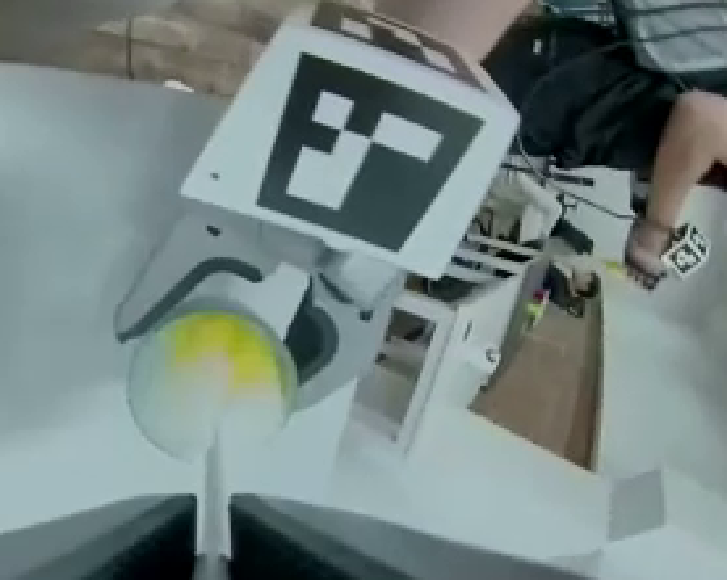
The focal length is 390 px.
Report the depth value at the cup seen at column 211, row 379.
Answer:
The camera is 6.4 in from the cup seen at column 211, row 379.
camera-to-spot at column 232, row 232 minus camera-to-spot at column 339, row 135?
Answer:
About 2.2 in further away.
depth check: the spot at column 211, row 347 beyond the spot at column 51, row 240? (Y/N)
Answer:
N
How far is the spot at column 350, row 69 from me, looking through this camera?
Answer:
Around 3.8 in.
